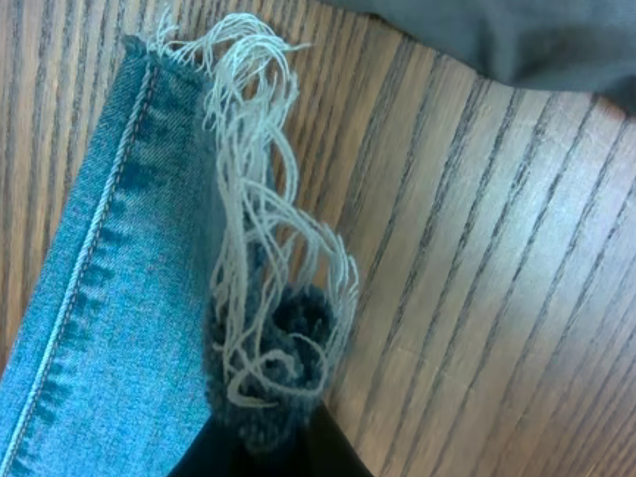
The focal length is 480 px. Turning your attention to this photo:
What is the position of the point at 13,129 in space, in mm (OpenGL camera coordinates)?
(-83, 30, -122)

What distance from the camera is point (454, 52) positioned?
12.0cm

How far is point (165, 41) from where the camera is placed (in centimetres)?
11.6

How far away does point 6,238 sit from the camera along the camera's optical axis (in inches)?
5.21

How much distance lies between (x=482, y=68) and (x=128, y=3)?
0.295 feet

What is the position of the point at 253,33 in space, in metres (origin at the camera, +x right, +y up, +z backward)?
(-0.016, 0.051, -0.116)

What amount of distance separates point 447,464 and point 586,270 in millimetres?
81

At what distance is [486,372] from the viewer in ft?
0.518

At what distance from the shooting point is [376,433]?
16.5 cm

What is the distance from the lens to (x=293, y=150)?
5.03 inches

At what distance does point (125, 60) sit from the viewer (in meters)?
0.116

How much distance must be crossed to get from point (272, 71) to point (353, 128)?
0.026 m

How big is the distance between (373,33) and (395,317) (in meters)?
0.082

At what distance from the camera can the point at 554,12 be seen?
0.377 feet

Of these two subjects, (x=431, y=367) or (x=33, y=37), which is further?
(x=431, y=367)

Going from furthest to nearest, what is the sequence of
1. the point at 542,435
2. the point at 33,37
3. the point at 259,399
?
the point at 542,435
the point at 33,37
the point at 259,399

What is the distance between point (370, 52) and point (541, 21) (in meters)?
0.040

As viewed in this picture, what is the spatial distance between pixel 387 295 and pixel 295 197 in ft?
0.136

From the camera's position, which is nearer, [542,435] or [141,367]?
[141,367]

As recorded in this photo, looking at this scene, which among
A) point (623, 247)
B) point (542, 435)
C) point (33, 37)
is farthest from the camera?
point (542, 435)

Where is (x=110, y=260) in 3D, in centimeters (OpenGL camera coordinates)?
(-6.1, -0.6, -13.5)

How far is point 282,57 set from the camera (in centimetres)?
11.9

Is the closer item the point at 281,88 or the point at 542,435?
the point at 281,88
